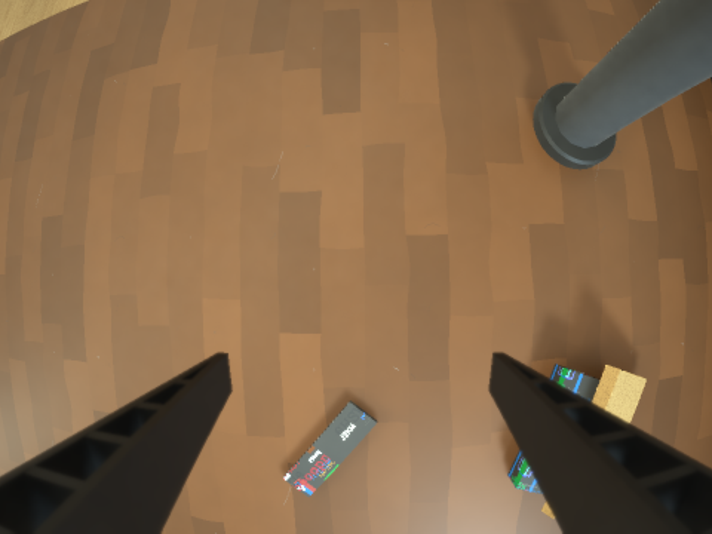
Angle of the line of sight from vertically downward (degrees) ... 5 deg
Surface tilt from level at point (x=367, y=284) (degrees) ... 0 deg
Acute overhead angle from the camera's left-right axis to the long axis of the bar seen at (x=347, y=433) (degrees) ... 51 deg
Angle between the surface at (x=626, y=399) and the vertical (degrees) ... 61 deg
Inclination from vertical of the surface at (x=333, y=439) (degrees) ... 89 deg
